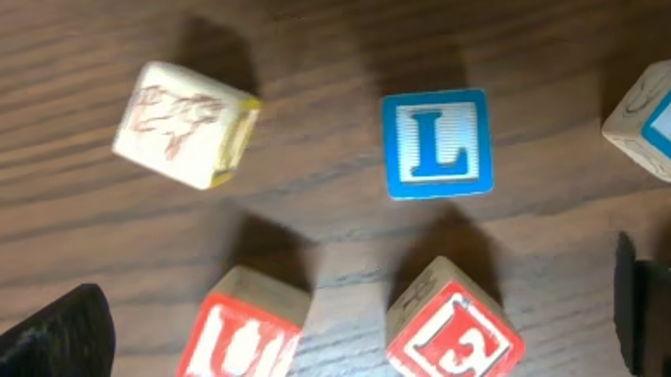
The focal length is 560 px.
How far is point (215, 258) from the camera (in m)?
0.194
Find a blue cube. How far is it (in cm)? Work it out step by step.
Position in the image: (434, 121)
Edges: (433, 91), (441, 197)
Span in pixels = √((441 − 433)² + (197 − 91)²) = 106 px
Physical span ≈ 3.0 cm
Distance from the camera = focal length × physical span ÷ span in pixels = 560 × 3.0 ÷ 106 = 15.8 cm
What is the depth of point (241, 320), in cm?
16.3
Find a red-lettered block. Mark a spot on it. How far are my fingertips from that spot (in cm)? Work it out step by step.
Where the fingertips would meet: pixel (352, 327), depth ≈ 9.5 cm
Red-lettered block: pixel (242, 343), depth ≈ 16.3 cm
Ahead = object depth − fingertip depth = 16.3 − 9.5 = 6.8 cm
Right of the fingertips ≈ -3.2 cm
Down from the fingertips ≈ 3.0 cm
Distance = √(ahead² + right² + down²) = √(6.8² + (-3.2)² + 3.0²) = 8.1 cm
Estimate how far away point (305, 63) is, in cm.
19.3
